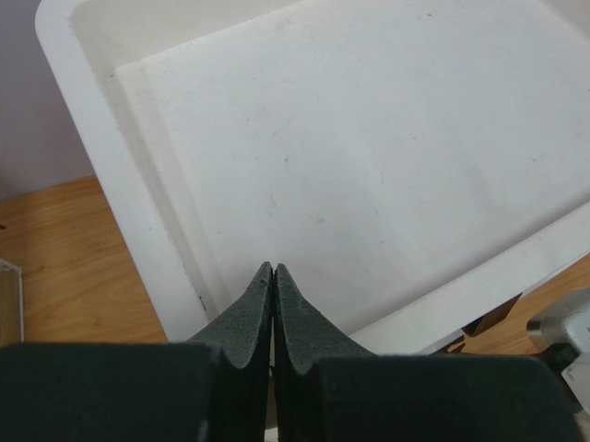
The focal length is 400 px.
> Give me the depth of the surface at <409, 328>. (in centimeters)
14.8 centimeters.
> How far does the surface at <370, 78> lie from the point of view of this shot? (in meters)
0.208 meters.
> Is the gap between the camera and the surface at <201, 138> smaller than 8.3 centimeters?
Nope.
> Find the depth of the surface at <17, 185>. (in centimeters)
40.8 centimeters.
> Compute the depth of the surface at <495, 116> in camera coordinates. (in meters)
0.203 meters.
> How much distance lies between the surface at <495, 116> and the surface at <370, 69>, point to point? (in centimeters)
6.7 centimeters.
